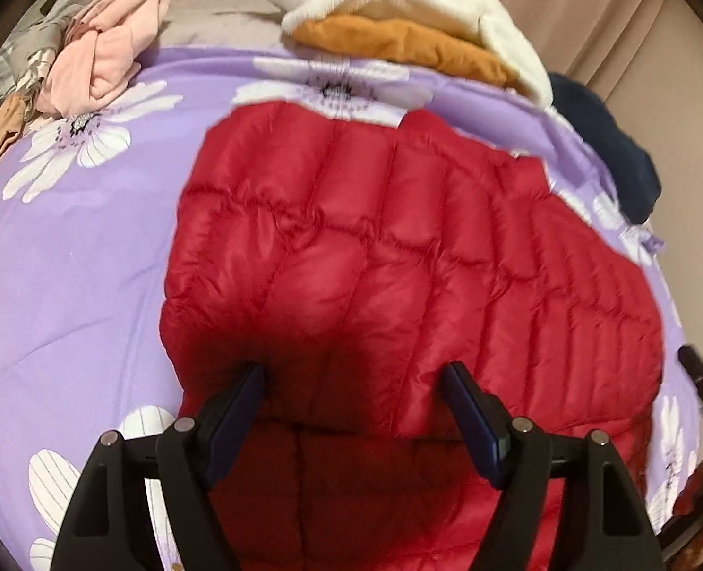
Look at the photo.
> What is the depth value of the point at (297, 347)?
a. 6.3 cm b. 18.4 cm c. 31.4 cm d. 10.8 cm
d
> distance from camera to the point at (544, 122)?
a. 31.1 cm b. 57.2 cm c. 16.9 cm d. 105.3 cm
a
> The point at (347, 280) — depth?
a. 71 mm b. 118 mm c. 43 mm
b
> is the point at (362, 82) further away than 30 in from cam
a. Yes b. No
b
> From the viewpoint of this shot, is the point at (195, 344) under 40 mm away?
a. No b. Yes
a
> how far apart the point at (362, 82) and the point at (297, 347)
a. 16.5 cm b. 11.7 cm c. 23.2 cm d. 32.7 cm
d
